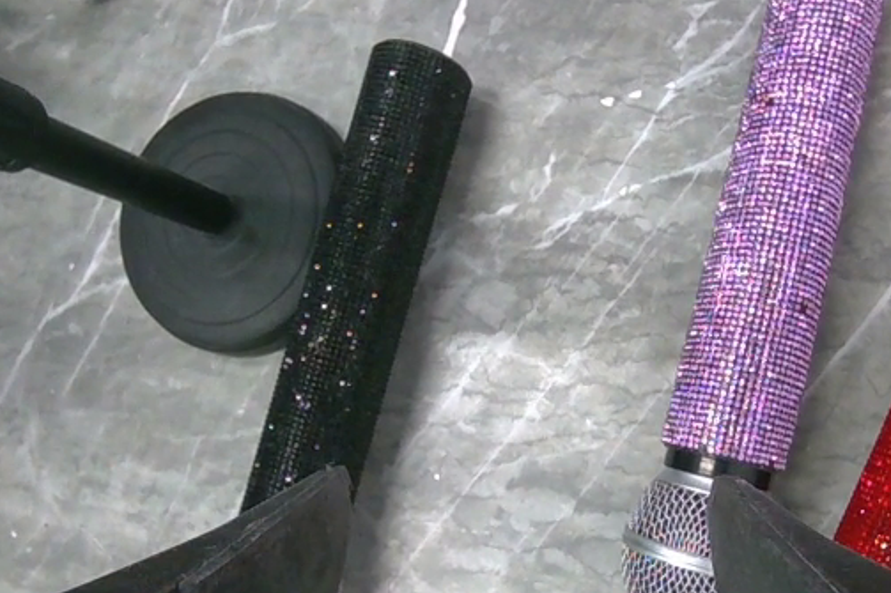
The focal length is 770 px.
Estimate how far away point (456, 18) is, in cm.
30.8
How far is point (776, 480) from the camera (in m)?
0.270
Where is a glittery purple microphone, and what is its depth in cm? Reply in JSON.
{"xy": [748, 351], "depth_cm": 23.3}
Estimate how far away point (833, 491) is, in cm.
26.6
